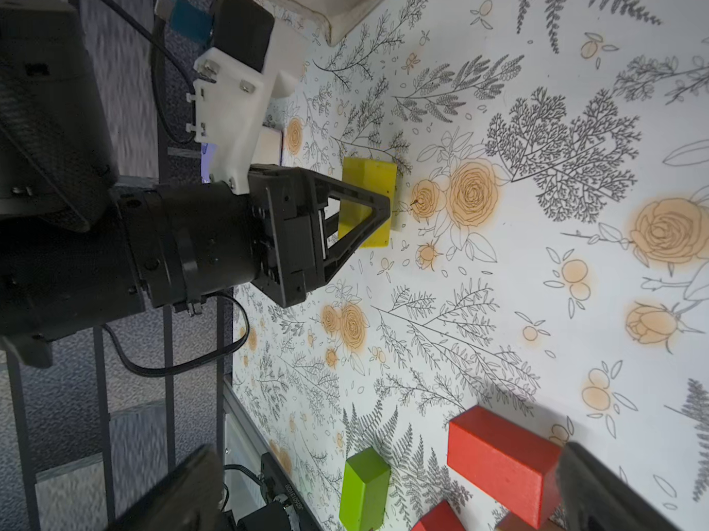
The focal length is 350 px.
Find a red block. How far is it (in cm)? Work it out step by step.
Location: (501, 456)
Opposite edges: (484, 491), (527, 430)
Size in the image = √((527 − 484)² + (491 − 430)²) = 75 px
True size ≈ 4.0 cm
Distance = focal length × true size / size in the image = 350 × 4.0 / 75 = 18.7 cm
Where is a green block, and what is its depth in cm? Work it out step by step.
Location: (367, 471)
Opposite edges: (341, 491), (385, 498)
Size in the image = √((385 − 341)² + (498 − 491)²) = 45 px
True size ≈ 4.0 cm
Distance = focal length × true size / size in the image = 350 × 4.0 / 45 = 31.1 cm
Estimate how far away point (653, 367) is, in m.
0.16
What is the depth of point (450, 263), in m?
0.24
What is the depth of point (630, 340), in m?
0.16
